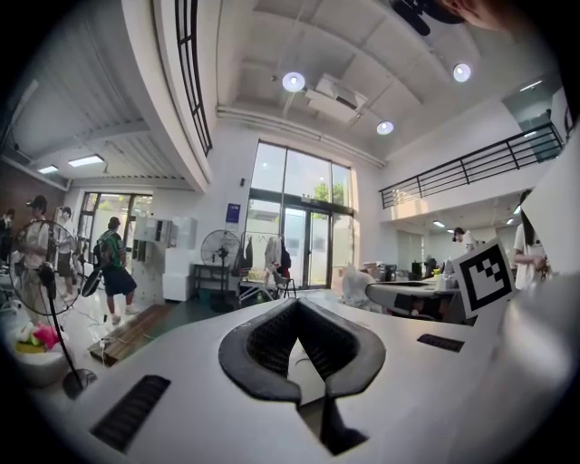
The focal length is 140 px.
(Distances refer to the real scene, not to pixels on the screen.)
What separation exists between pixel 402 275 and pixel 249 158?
20.347 feet

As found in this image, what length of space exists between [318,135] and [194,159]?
11.484 ft

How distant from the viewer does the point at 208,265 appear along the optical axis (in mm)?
2566

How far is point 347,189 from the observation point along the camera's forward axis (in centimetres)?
457.8

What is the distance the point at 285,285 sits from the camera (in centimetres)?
248.8

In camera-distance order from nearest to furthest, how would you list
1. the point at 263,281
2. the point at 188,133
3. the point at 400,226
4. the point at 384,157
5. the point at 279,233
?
the point at 188,133
the point at 263,281
the point at 279,233
the point at 384,157
the point at 400,226

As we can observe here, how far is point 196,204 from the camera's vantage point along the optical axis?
2754mm

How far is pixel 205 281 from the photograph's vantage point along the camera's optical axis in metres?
2.543

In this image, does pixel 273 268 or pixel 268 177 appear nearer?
pixel 273 268

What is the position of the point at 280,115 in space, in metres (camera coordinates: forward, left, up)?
(3.532, 0.376, 3.625)

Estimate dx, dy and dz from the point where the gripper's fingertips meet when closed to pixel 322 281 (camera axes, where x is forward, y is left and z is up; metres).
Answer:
(3.794, -0.877, -1.451)

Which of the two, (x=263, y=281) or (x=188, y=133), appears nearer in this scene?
(x=188, y=133)

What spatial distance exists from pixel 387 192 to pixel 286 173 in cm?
379.6

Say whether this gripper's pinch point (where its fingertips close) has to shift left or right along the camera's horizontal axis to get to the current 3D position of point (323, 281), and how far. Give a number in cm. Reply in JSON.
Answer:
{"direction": "right", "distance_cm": 90.6}

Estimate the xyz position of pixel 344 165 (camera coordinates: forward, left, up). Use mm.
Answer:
(4618, -1939, 2443)

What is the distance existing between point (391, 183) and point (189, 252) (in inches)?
253.01

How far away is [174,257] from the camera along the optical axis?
2.116 metres

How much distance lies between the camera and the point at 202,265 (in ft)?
8.083

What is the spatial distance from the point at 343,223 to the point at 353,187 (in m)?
1.406

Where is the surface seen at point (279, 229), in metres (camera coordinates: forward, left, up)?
(3.599, 0.341, 0.037)

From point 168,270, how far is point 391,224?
693.6 cm

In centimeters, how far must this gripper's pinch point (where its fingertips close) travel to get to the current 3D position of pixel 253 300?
291.0

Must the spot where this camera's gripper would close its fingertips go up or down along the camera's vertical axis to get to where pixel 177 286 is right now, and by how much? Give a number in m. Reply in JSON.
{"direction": "down", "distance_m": 0.989}

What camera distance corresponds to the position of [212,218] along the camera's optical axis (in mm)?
2856

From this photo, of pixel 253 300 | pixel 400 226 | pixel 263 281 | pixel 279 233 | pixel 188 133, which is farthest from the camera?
pixel 400 226

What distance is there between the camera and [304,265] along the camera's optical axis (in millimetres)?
3776
